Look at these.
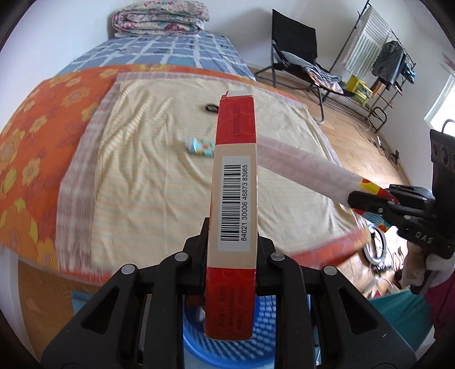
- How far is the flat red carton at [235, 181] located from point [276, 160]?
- approximately 12.7 cm
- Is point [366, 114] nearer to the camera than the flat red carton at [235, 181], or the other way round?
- the flat red carton at [235, 181]
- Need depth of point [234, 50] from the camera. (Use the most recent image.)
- approximately 94.9 cm
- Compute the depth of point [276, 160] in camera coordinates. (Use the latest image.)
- approximately 19.5 cm
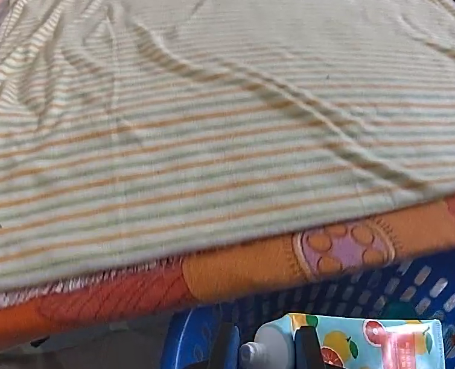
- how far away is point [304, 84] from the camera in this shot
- approximately 25.0 cm
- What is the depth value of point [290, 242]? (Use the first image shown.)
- approximately 25.8 cm
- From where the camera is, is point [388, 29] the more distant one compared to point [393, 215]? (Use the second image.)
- yes
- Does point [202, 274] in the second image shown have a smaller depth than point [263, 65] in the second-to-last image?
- yes
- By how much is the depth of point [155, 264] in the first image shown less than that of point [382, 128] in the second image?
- 4.4 cm
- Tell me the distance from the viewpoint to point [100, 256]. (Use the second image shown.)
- approximately 17.1 cm
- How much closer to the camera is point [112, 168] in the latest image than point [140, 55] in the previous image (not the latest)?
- 38.5 cm
